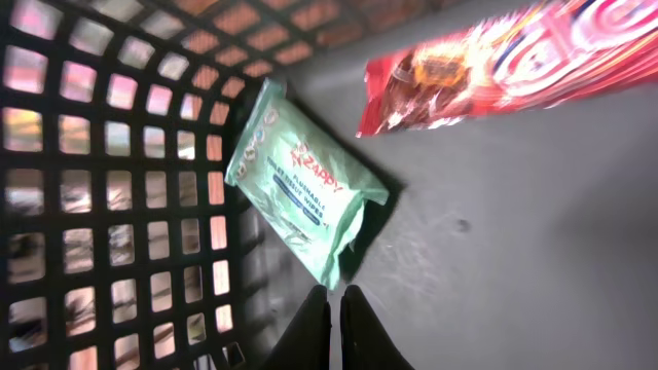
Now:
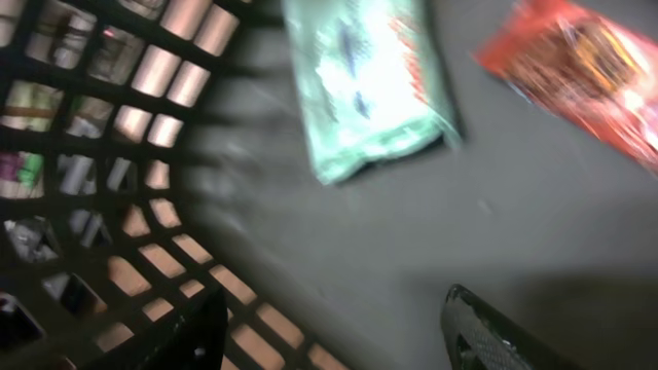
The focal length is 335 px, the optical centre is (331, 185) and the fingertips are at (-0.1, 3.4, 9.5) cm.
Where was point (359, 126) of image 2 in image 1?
[323, 233]
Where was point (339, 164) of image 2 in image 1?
[333, 269]
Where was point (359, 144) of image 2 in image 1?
[332, 245]
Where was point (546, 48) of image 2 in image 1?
[397, 92]
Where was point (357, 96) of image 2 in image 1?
[310, 215]
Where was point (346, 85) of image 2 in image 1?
[300, 213]
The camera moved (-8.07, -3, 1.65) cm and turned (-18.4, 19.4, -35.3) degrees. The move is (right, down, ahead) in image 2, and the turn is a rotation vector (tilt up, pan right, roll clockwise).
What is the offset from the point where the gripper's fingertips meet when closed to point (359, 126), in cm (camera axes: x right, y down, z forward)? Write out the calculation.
In image 1: (323, 233)
Lens distortion: small
Without the rotation = (323, 233) rotated by (18.4, -19.4, 35.3) degrees = (215, 78)
Parallax in x = 215 - 359 = -144 px
Pixels from centre = 215 - 331 = -116 px
Depth = (focal length * move right - pixels from centre * move ahead) / parallax = (335 * (-8.07) - (-116) * 1.65) / (-144) = (-2703.45 - (-191.4)) / (-144) = -2512.05 / (-144) = 17.4 cm
Right of the camera = (x - centre x) * depth / focal length = (359 - 331) * 17.4 / 335 = 1.5 cm
Down from the camera = (y - centre y) * depth / focal length = (126 - 185) * 17.4 / 335 = -3.1 cm
From the fingertips = (right, down, depth) - fingertips = (1.5, -3.1, 17.4) - (-0.1, 3.4, 9.5) = (1.6, -6.5, 7.9) cm
Between the fingers? no
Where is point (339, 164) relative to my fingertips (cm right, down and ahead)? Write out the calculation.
In image 1: (333, 269)
Lens distortion: small
Without the rotation = (333, 269) rotated by (18.4, -19.4, 35.3) degrees = (204, 117)
Parallax in x = 204 - 339 = -135 px
Pixels from centre = 204 - 331 = -127 px
Depth = (focal length * move right - pixels from centre * move ahead) / parallax = (335 * (-8.07) - (-127) * 1.65) / (-135) = (-2703.45 - (-209.55)) / (-135) = -2493.9 / (-135) = 18.5 cm
Right of the camera = (x - centre x) * depth / focal length = (339 - 331) * 18.5 / 335 = 0.4 cm
Down from the camera = (y - centre y) * depth / focal length = (164 - 185) * 18.5 / 335 = -1.2 cm
From the fingertips = (right, down, depth) - fingertips = (0.4, -1.2, 18.5) - (-0.1, 3.4, 9.5) = (0.5, -4.6, 9.0) cm
Between the fingers? no
